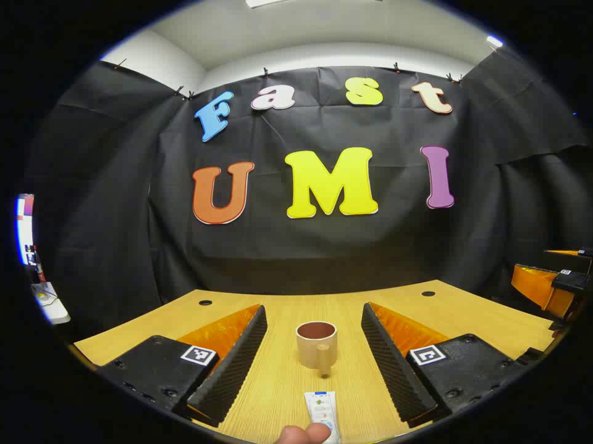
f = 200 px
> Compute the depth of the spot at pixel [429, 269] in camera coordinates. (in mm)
approx. 739 millimetres
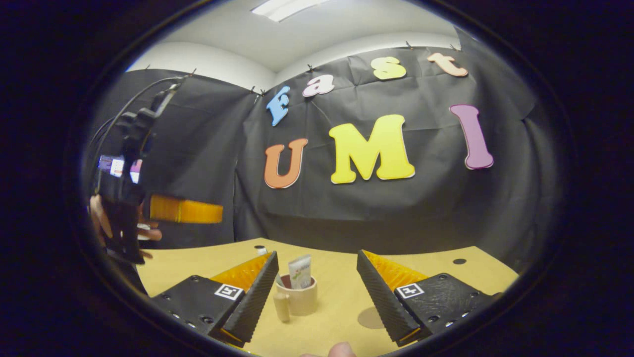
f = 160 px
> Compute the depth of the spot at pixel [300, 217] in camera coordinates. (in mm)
approx. 746 millimetres
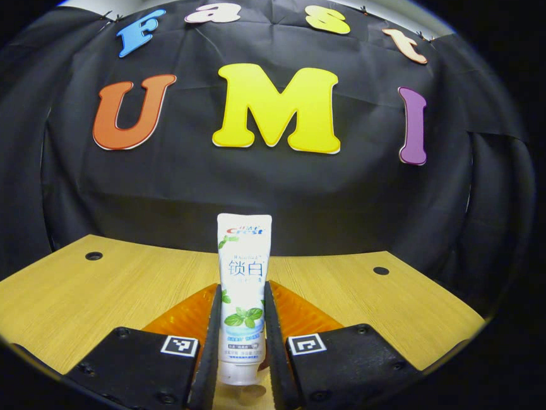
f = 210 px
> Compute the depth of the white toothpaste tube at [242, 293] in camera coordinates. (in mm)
approx. 118 millimetres
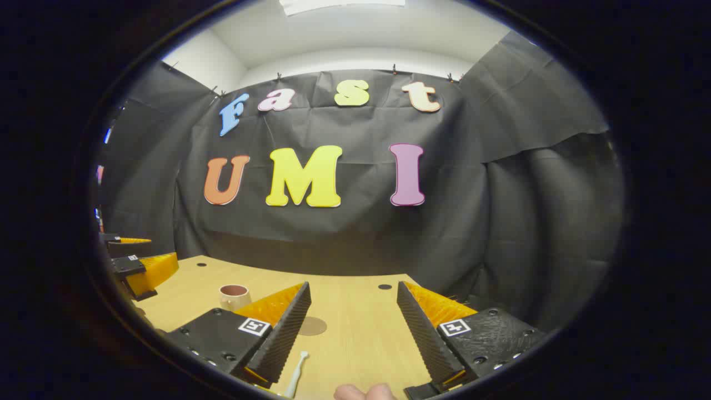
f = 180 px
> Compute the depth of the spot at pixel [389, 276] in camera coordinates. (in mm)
approx. 709 millimetres
